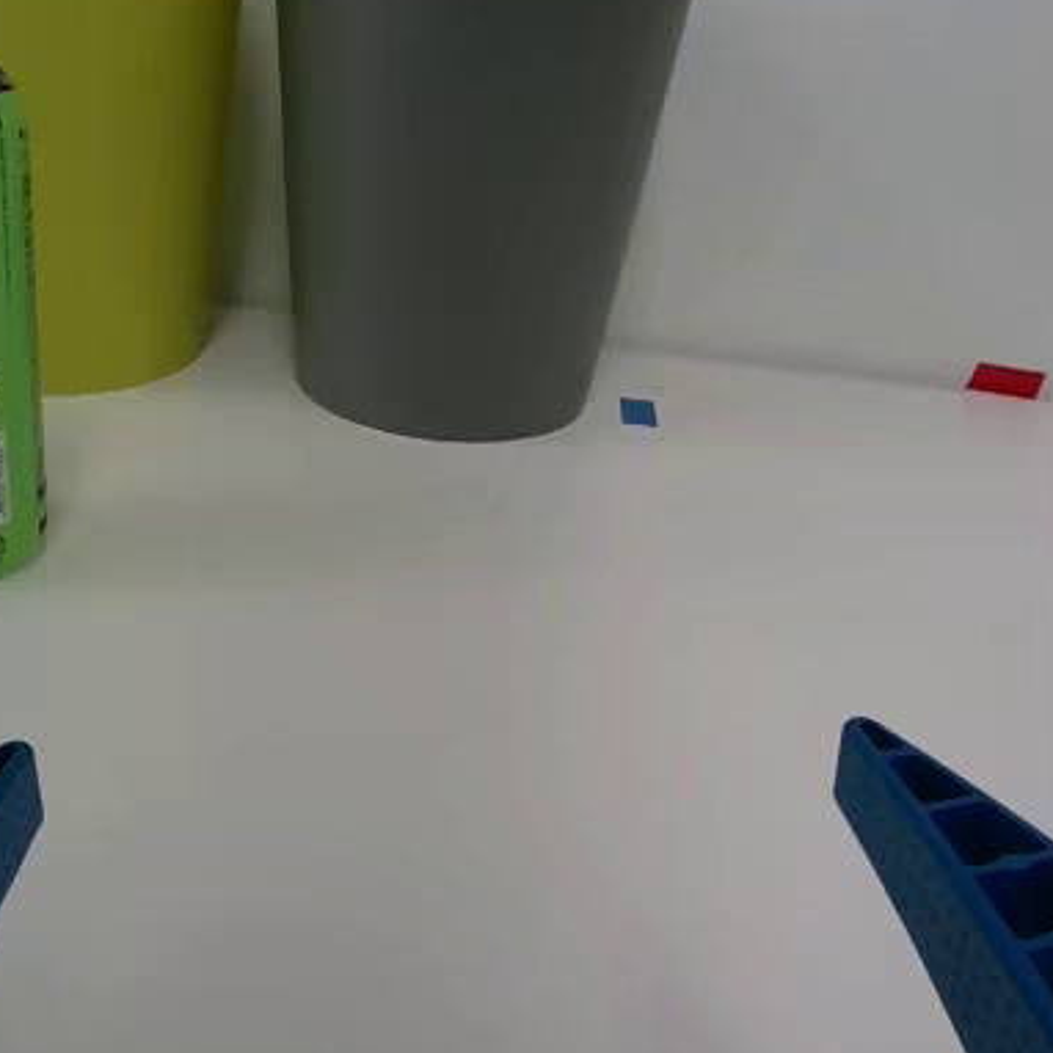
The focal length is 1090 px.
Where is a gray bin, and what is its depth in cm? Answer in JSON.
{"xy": [469, 161], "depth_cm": 45.6}
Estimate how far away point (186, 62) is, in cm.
48.7
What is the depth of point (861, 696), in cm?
36.5
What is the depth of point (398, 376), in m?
0.512
